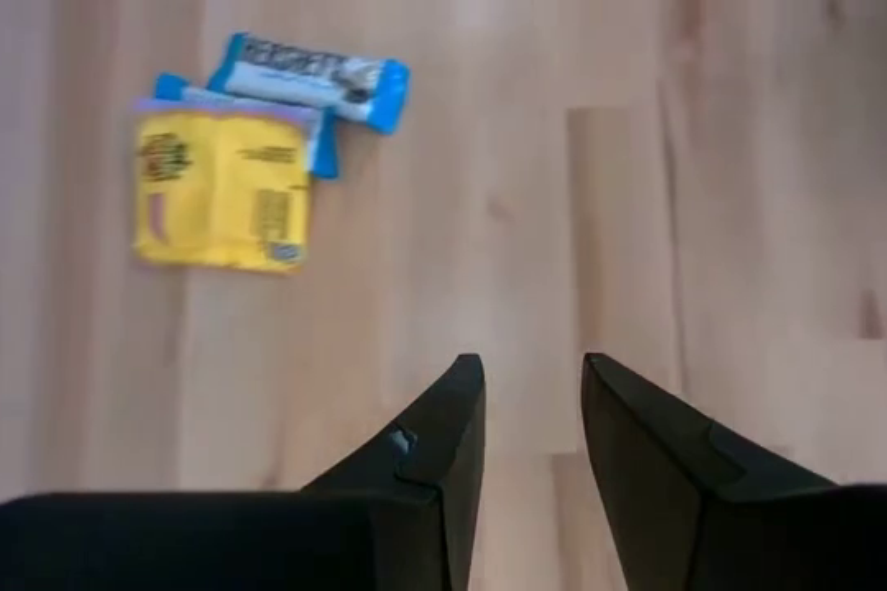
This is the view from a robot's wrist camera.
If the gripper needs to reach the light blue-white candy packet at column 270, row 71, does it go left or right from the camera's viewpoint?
Left.
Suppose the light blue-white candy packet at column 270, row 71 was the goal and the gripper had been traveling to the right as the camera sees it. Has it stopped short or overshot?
Overshot.
